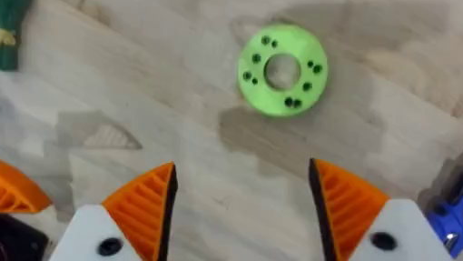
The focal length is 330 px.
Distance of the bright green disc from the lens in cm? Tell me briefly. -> Estimated at 31.8 centimetres.
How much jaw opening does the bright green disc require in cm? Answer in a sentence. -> That'd be about 8.8 centimetres.
